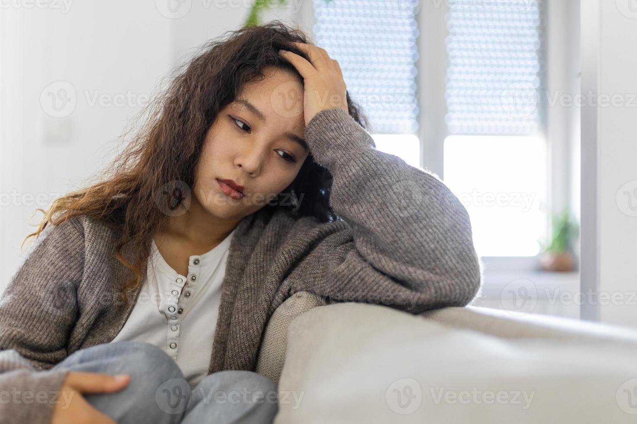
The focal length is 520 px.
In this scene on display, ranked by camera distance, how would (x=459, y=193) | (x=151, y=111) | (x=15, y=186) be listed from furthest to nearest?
1. (x=459, y=193)
2. (x=15, y=186)
3. (x=151, y=111)

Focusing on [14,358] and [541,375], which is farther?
[14,358]

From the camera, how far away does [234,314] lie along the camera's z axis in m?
1.04

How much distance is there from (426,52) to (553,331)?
7.71 ft

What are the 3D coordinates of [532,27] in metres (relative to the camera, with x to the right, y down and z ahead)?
(1.17, -1.01, 2.85)

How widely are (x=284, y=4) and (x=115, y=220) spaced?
52.7 inches

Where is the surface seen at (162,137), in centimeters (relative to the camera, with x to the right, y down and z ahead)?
(-34, -16, 113)

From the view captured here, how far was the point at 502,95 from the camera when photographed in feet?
9.30

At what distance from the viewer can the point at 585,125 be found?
1.21 m

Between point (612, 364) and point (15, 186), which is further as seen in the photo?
point (15, 186)

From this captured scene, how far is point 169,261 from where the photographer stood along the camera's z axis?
111cm

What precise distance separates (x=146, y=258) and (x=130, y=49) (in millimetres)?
1223

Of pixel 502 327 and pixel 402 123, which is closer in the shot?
pixel 502 327

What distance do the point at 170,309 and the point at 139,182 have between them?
303 mm

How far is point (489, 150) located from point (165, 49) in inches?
70.1

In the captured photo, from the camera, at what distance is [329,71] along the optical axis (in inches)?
44.6

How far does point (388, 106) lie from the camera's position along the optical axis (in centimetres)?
280

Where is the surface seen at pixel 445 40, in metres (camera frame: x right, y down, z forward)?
(0.68, -0.92, 2.80)

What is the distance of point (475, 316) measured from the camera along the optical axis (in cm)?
79

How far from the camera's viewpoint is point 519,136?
2893mm

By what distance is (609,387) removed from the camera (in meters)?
0.53

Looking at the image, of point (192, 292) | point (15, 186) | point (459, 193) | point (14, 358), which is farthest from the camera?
point (459, 193)

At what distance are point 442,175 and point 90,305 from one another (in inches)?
87.4
